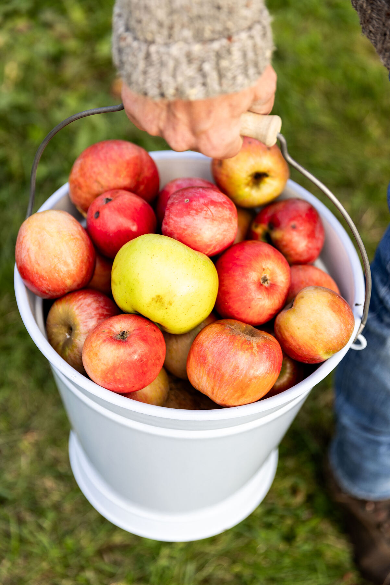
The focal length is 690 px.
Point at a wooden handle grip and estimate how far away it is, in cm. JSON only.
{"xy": [261, 127], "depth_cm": 48.1}
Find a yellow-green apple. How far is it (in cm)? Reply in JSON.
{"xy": [164, 282], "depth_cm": 53.3}
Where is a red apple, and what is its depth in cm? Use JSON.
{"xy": [234, 362], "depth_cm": 52.4}
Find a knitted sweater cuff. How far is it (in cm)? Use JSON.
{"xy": [191, 62], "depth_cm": 42.3}
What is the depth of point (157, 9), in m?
0.41
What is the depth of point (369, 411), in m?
0.68
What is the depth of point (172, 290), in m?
0.54
